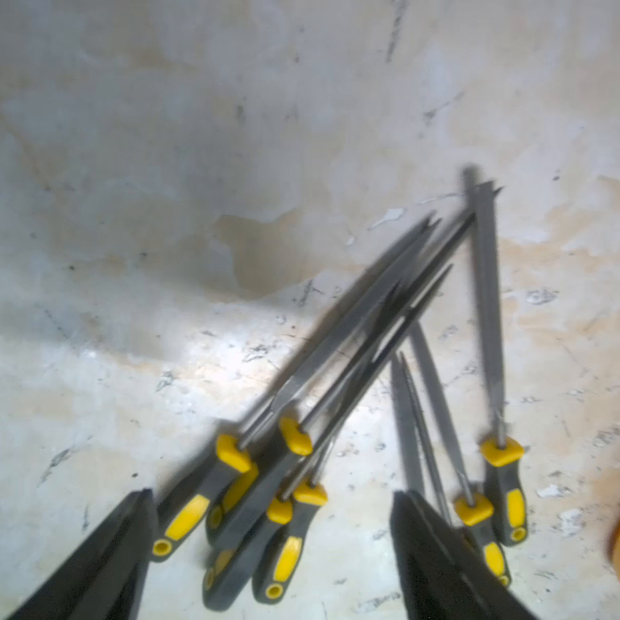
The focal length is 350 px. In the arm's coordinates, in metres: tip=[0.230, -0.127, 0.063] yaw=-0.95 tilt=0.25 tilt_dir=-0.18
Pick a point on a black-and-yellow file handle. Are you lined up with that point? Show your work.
Black-and-yellow file handle: at (183, 509)
Going straight down, the gripper lands at: (259, 398)
Gap right in the image ≈ -0.032 m
Gap up in the image ≈ -0.038 m
Image right, in the arm's axes = (cos(yaw), sin(yaw)) = (cos(-0.95), sin(-0.95)) = (0.582, -0.813)
Image up, in the arm's axes = (-sin(yaw), cos(yaw)) = (0.813, 0.582)
Move = gap right · image right + gap up · image up = -0.032 · (0.582, -0.813) + (-0.038) · (0.813, 0.582) = (-0.050, 0.004) m
New position = tip + move = (0.230, -0.127) + (-0.050, 0.004) = (0.180, -0.123) m
Distance to move = √((-0.050)² + 0.004²) = 0.050 m
Lined up (within 0.02 m)? 0.050 ≥ 0.02, so no
